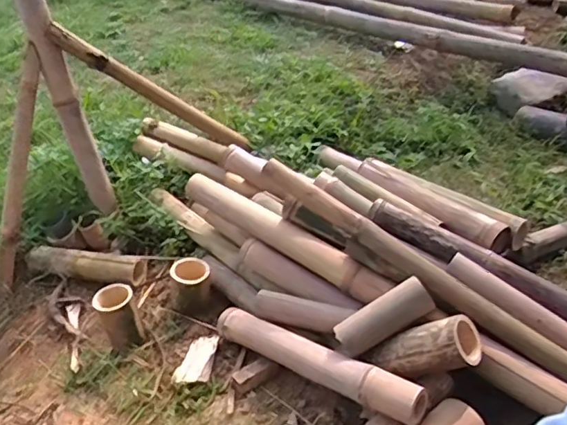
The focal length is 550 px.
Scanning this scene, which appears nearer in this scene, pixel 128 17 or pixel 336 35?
pixel 336 35

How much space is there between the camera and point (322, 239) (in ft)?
3.651

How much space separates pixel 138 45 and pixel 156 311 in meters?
1.338

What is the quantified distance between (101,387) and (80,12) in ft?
6.287

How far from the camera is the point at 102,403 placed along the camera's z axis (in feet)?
3.381

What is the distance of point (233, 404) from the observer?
1.018 m

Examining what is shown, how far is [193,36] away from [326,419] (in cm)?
171.5

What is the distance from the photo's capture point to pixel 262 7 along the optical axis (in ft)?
7.438

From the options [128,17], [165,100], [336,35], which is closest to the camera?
[165,100]

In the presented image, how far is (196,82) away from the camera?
1.888 m

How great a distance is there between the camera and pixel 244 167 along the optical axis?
1.318m

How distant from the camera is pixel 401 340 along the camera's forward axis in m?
0.922

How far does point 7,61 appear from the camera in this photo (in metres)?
2.132

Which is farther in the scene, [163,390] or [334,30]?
[334,30]

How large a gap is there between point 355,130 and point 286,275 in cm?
62.3

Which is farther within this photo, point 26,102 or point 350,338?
point 26,102

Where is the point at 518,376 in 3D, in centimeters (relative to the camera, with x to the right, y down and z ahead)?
(38.2, 26.7, 89.2)

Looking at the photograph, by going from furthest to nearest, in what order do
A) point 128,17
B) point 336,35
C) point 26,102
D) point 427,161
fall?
1. point 128,17
2. point 336,35
3. point 427,161
4. point 26,102

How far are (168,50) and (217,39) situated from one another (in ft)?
0.667

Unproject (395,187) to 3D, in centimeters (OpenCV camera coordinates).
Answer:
(25.0, -5.6, 122.8)

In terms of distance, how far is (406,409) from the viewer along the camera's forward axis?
85.5cm

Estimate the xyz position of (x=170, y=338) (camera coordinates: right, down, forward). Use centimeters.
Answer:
(-23.3, 25.9, 114.5)

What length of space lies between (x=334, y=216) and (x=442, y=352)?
1.047ft
